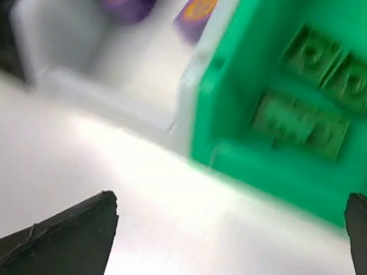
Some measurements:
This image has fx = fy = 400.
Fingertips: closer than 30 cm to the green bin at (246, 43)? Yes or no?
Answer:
yes
